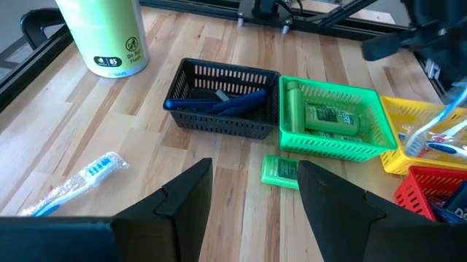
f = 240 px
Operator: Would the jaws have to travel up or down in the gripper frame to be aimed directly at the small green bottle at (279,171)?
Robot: Down
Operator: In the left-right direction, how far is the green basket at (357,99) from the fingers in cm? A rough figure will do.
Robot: Right by 19 cm
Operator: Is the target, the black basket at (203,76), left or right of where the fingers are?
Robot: Left
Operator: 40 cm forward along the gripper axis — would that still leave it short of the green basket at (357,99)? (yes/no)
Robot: No
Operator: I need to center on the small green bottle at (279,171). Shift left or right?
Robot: Right
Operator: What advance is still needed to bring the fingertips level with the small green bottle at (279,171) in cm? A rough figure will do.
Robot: Approx. 17 cm
